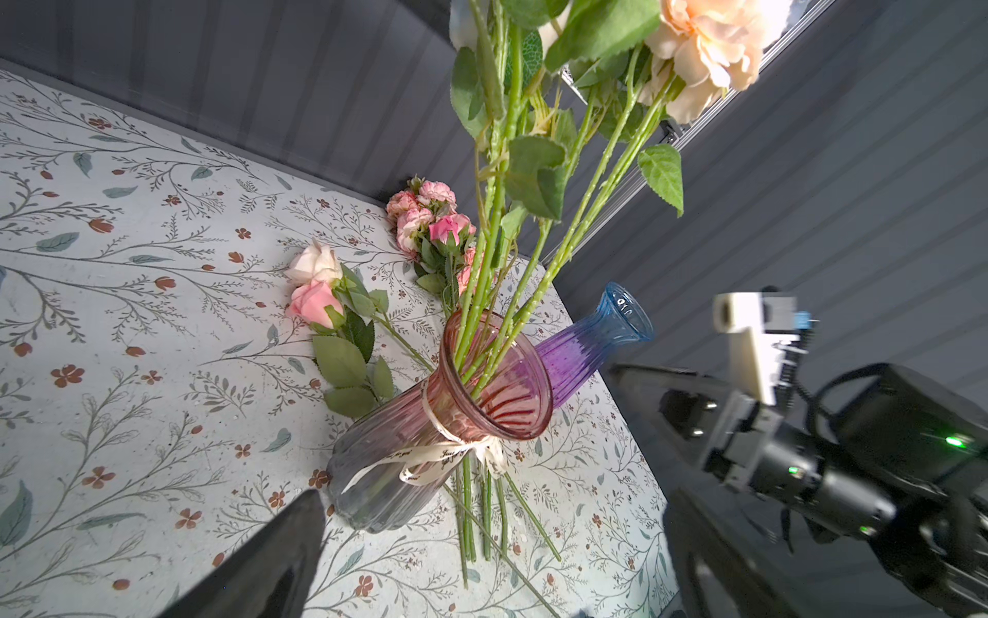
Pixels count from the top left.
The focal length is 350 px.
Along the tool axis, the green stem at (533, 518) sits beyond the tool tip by 23.2 cm.
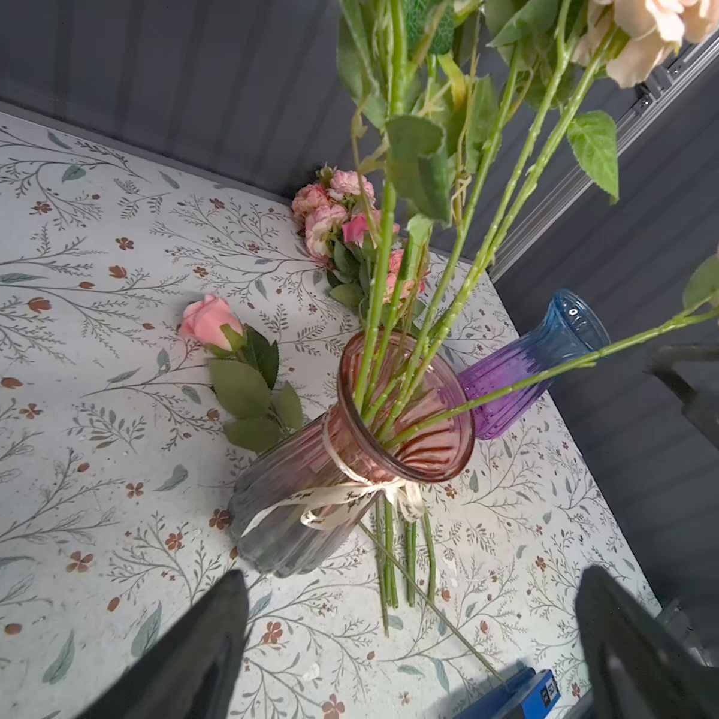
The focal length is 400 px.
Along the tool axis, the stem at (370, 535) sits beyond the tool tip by 23.4 cm.
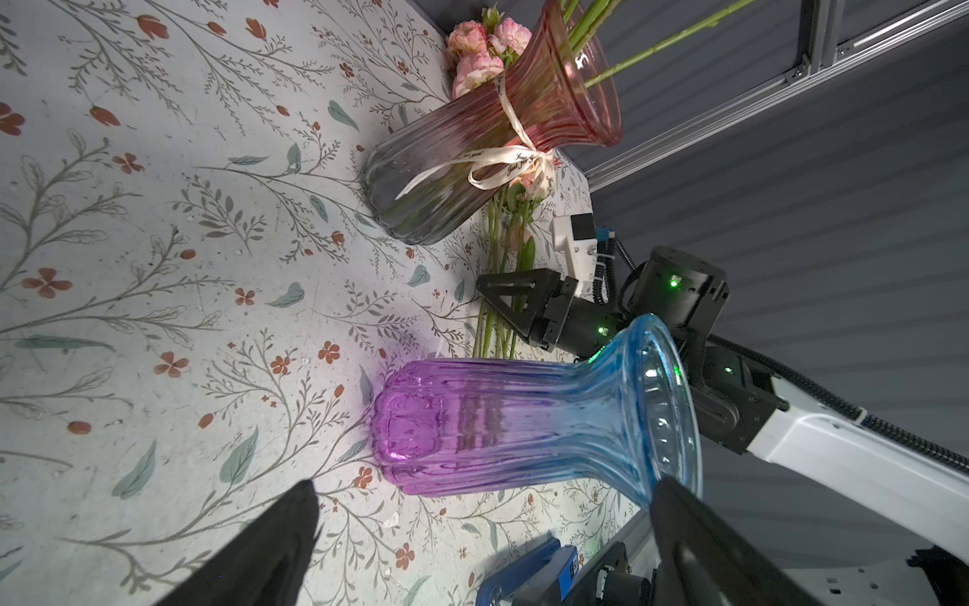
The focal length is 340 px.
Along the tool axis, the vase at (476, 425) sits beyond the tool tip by 9.8 cm.
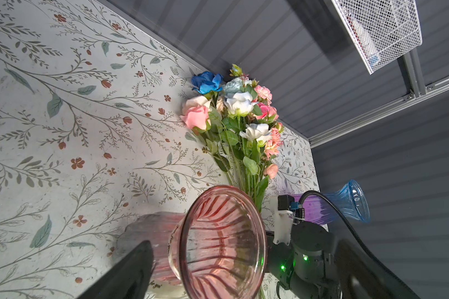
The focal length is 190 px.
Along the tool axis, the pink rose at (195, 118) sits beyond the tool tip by 32.8 cm.
